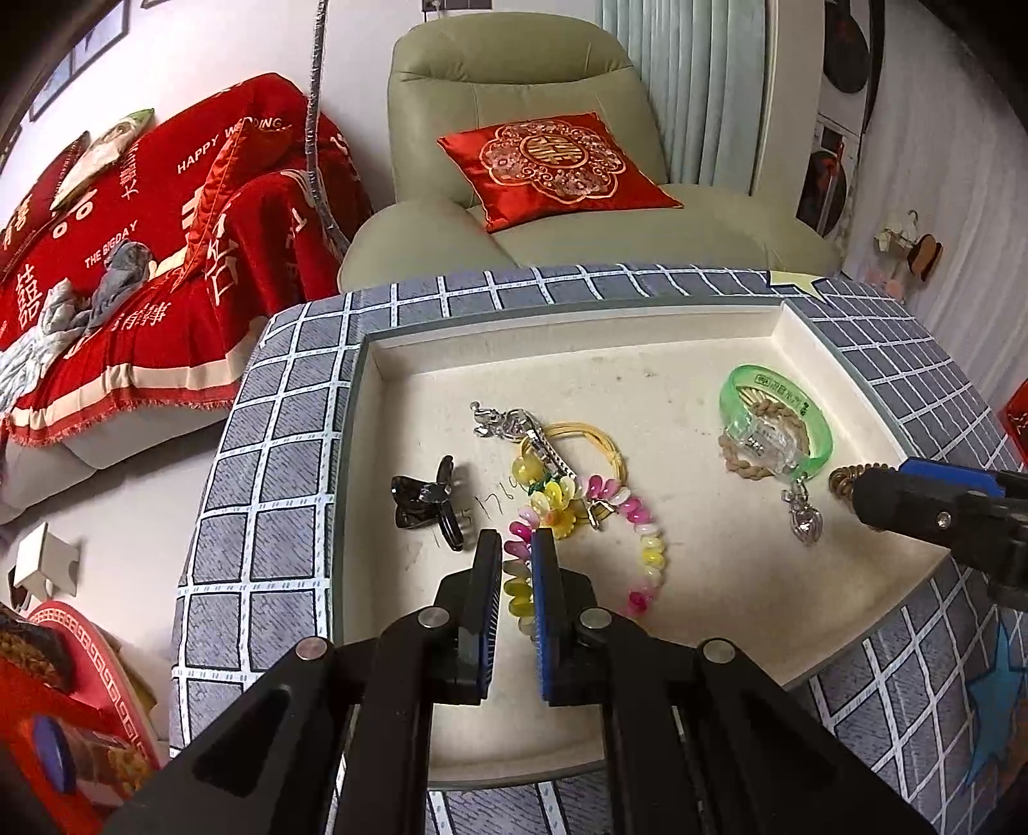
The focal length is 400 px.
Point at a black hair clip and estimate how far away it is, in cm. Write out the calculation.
Pixel: (425, 498)
Endpoints: (395, 512), (452, 503)
Size in pixels = sqrt((452 - 395)^2 + (512 - 503)^2) = 58 px
Physical size ≈ 2.3 cm
Depth = focal length * physical size / size in pixels = 400 * 2.3 / 58 = 15.9 cm
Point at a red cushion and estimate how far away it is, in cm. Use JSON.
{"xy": [553, 164], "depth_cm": 65.5}
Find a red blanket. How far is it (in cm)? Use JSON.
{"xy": [214, 311], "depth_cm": 53.4}
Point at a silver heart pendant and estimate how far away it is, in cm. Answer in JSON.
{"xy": [804, 514], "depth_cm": 15.3}
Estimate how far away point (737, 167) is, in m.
0.803
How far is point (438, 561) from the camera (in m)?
0.154
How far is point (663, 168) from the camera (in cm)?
94.3
